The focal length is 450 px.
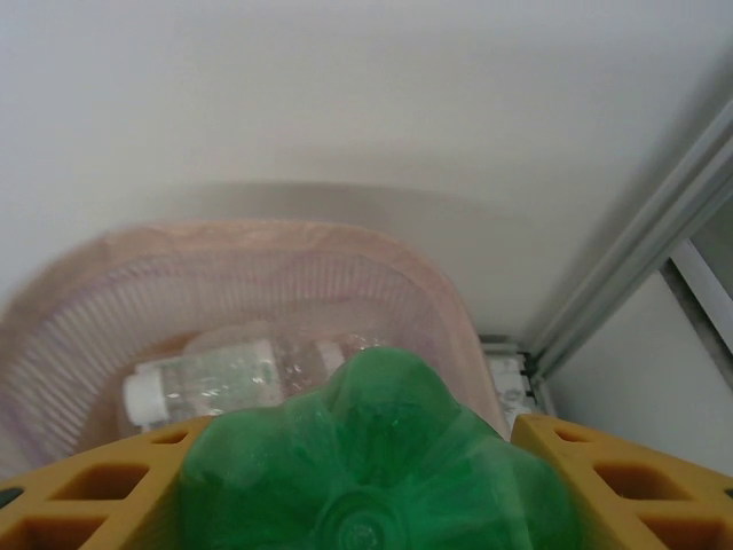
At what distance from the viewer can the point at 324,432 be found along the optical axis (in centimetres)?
6.7

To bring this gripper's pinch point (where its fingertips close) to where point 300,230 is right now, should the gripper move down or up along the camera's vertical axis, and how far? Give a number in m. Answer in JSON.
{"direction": "up", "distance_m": 0.060}

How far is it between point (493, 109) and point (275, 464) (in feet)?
1.178

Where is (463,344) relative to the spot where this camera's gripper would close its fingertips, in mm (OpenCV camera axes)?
(52, 5, 157)

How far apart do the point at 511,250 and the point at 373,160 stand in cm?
20.1

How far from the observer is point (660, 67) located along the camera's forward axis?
0.343 metres

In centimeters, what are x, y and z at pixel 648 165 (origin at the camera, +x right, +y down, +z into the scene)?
(26.3, -10.1, 41.8)

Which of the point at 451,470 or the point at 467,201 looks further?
the point at 467,201

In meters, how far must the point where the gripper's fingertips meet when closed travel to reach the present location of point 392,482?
0.029

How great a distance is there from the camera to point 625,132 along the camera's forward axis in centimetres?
38.7

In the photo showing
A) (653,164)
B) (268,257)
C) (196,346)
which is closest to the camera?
(268,257)

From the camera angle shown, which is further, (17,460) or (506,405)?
(506,405)

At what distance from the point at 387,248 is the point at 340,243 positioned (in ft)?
0.097

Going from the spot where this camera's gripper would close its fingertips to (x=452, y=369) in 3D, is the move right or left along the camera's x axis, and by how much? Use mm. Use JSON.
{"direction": "right", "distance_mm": 48}

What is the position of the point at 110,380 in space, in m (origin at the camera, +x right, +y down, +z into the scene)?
(-0.169, 0.071, 0.295)

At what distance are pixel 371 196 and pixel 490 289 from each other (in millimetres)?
216

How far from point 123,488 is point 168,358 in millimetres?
276

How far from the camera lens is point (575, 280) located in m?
0.525

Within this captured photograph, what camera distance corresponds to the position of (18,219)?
428 millimetres

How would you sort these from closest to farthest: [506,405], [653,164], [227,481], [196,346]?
[227,481], [196,346], [653,164], [506,405]

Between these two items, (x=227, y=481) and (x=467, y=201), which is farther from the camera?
(x=467, y=201)

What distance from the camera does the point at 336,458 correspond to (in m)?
0.065

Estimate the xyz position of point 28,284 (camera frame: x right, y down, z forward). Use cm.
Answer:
(-17.2, 0.5, 22.6)

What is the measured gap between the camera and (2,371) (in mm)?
208

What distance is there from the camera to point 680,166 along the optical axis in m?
0.391

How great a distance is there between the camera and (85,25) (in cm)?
29.8

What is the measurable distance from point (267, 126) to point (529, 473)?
1.154 ft
